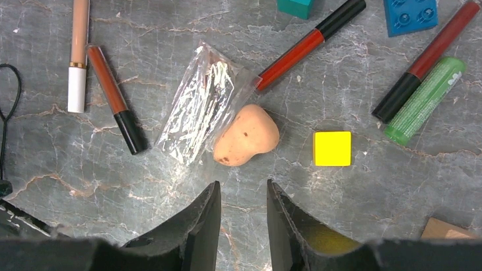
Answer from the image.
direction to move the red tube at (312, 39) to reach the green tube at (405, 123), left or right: right
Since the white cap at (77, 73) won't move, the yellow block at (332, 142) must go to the left in the image to meet it.
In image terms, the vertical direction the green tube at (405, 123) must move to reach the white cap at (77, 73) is up.
